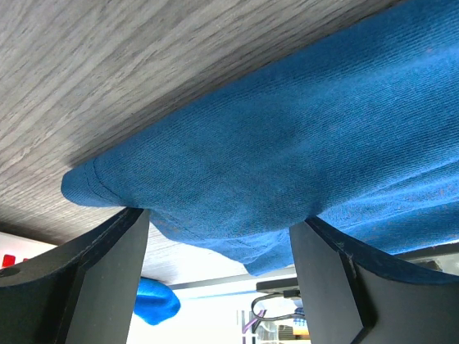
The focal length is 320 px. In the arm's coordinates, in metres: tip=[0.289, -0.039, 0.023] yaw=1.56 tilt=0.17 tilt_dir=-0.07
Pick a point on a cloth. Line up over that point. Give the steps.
Cloth: pixel (157, 303)
Going straight down, the gripper lands at: (218, 209)
Offset right in the image ≈ -0.074 m
Offset up in the image ≈ -0.276 m
Image right, in the arm's axes = (cos(yaw), sin(yaw)) = (cos(1.56), sin(1.56)) = (0.011, 1.000)
Image up, in the arm's axes = (-sin(yaw), cos(yaw)) = (-1.000, 0.011)
Move = offset right * image right + offset up * image up = -0.074 * (0.011, 1.000) + (-0.276) * (-1.000, 0.011) = (0.275, -0.077) m
Target = tip + move = (0.289, -0.039) + (0.275, -0.077) = (0.564, -0.116) m
Distance to move = sqrt(0.275^2 + (-0.077)^2) = 0.286 m
Lined up before the move (within 0.02 m)? 0.286 >= 0.02, so no
